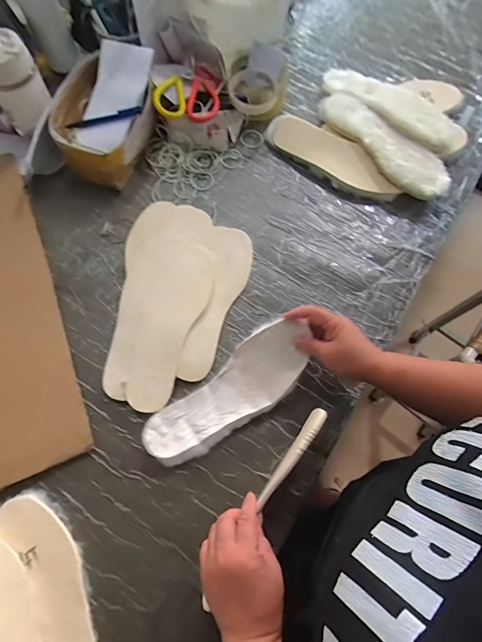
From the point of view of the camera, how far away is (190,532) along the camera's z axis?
19.54 inches

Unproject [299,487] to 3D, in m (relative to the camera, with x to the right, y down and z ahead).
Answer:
(0.079, 0.224, 0.516)

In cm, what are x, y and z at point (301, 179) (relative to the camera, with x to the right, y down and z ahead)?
(10.9, -25.6, 68.9)

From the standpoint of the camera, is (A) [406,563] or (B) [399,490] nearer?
(A) [406,563]

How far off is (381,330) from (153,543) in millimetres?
437

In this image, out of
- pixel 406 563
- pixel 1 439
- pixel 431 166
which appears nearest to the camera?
pixel 406 563

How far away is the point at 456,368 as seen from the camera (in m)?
0.446

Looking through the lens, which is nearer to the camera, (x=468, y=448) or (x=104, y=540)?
(x=468, y=448)

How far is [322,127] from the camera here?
685mm

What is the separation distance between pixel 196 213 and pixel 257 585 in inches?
20.46

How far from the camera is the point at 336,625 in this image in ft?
0.845

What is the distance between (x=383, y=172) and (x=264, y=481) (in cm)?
53.9

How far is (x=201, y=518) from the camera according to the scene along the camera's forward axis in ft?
1.643

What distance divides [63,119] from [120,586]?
71.1cm

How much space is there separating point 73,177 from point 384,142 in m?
0.546

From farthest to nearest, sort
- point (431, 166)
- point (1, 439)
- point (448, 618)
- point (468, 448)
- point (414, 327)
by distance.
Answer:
point (414, 327)
point (431, 166)
point (1, 439)
point (468, 448)
point (448, 618)

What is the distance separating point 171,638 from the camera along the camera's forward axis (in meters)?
0.457

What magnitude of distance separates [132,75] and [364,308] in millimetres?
530

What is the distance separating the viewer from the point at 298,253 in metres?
0.640

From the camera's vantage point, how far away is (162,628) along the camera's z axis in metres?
0.460

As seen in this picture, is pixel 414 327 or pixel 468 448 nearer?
pixel 468 448

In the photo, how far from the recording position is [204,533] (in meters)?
0.496

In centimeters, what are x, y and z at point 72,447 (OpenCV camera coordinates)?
(-23.0, 17.3, 52.3)
